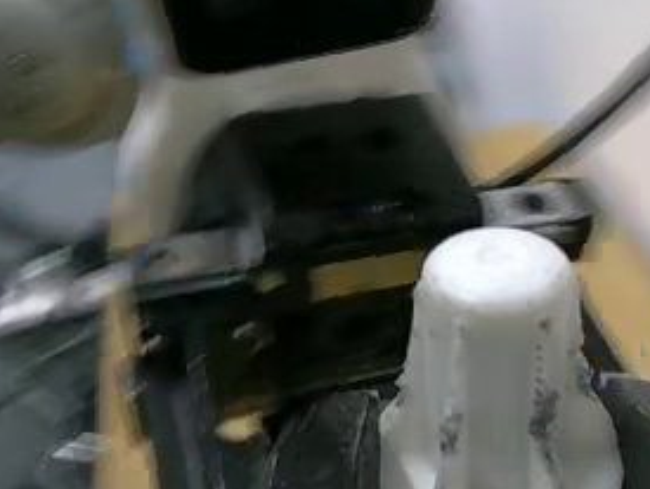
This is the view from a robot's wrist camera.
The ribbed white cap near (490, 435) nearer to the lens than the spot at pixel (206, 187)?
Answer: yes
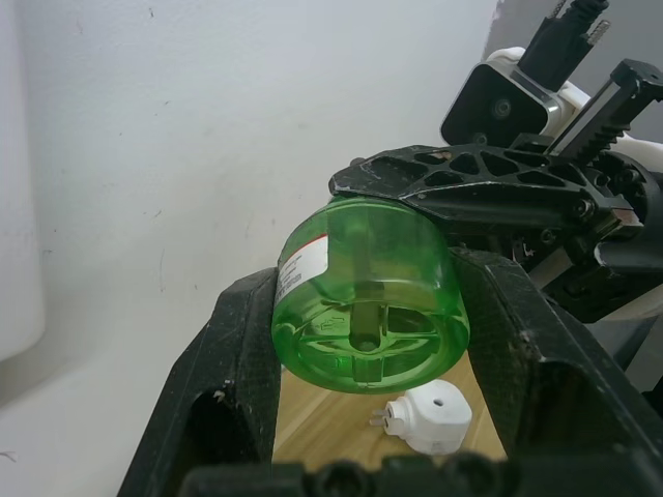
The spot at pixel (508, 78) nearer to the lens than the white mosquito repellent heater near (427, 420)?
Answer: yes
